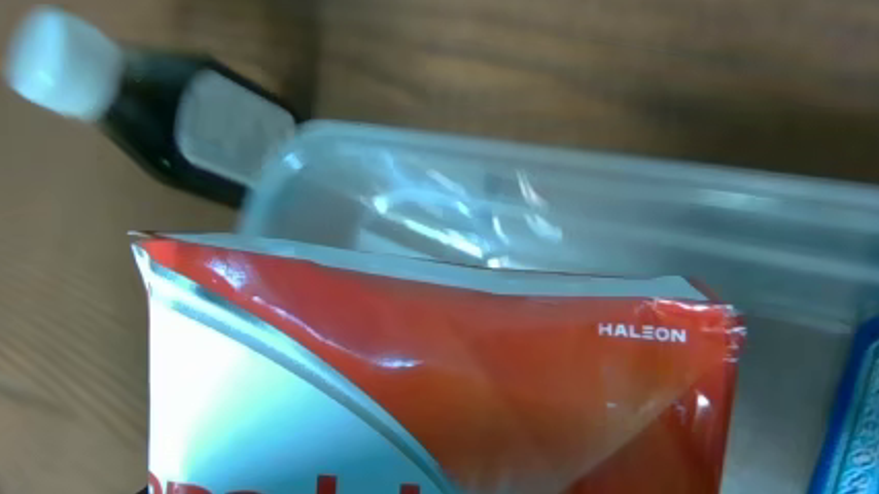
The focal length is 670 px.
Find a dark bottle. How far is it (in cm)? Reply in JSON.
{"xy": [200, 124], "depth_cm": 24.7}
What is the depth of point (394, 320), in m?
0.07
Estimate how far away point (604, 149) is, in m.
0.23
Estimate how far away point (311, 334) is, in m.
0.07
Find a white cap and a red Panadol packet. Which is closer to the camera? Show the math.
White cap: pixel (62, 60), depth ≈ 20.6 cm
Red Panadol packet: pixel (441, 427), depth ≈ 6.7 cm
Compare the depths: 6.7 < 20.6
Closer to the camera: red Panadol packet
